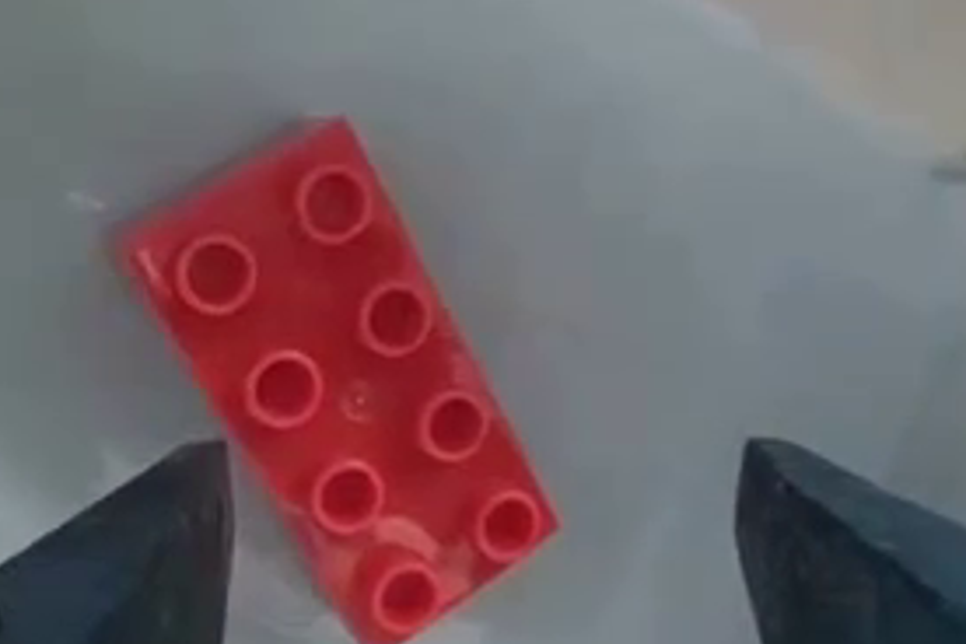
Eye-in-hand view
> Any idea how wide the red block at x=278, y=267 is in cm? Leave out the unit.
3.1
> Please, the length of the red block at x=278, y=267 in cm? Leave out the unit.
6.5
